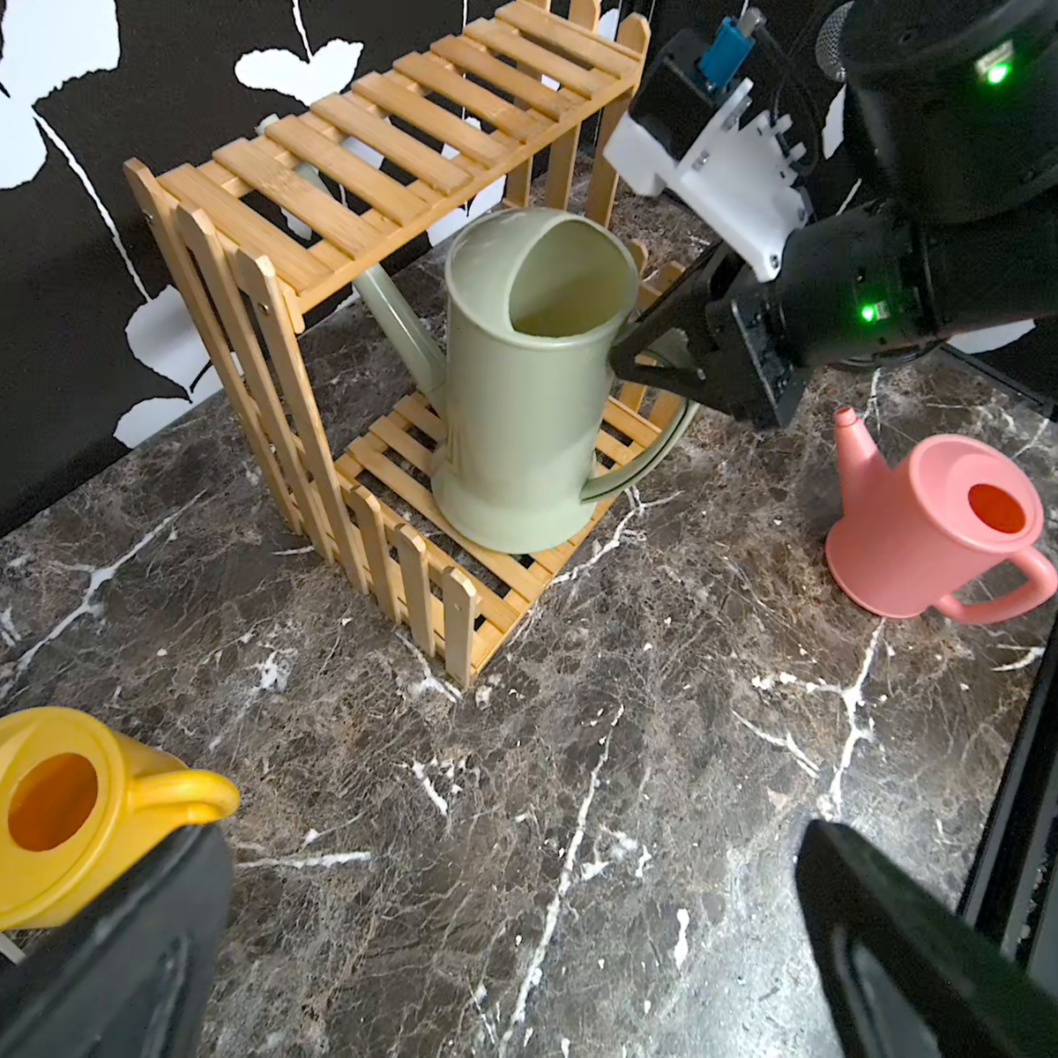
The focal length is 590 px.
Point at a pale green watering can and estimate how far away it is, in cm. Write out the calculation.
Location: (510, 438)
Opposite edges: (466, 228), (593, 511)
Size in the image = √((593 - 466)² + (511 - 228)²) = 310 px
Real size ≈ 21.5 cm
Distance = focal length × real size / size in the image = 590 × 21.5 / 310 = 40.9 cm
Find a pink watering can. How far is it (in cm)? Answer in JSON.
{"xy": [944, 516], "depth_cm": 41.5}
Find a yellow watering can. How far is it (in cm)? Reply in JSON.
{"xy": [45, 806], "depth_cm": 30.4}
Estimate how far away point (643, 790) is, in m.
0.423
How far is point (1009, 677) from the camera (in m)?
0.486
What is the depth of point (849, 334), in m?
0.238
